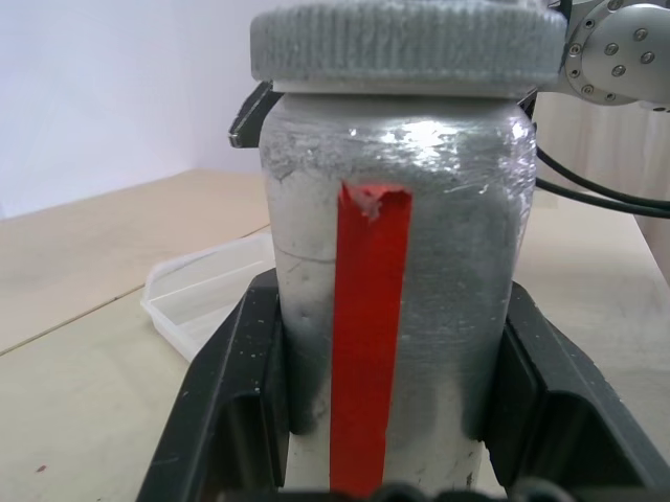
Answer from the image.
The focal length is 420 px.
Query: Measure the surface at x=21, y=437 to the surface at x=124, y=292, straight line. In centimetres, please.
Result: The surface at x=21, y=437 and the surface at x=124, y=292 are 15.7 centimetres apart.
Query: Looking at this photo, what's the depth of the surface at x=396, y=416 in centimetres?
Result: The surface at x=396, y=416 lies at roughly 6.8 centimetres from the camera.
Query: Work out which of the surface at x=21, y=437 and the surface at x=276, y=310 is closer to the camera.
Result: In this photo, of the surface at x=21, y=437 and the surface at x=276, y=310, the one closer to the camera is the surface at x=276, y=310.
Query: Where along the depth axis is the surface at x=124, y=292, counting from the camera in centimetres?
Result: The image puts the surface at x=124, y=292 at a depth of 34.1 centimetres.
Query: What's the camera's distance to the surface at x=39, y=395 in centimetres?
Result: Along the camera's viewing axis, the surface at x=39, y=395 is 22.6 centimetres out.
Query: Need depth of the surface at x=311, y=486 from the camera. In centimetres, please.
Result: The distance between the lens and the surface at x=311, y=486 is 8.1 centimetres.
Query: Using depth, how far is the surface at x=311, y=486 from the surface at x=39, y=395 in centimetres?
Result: The estimated distance from the surface at x=39, y=395 to the surface at x=311, y=486 is 22.0 centimetres.
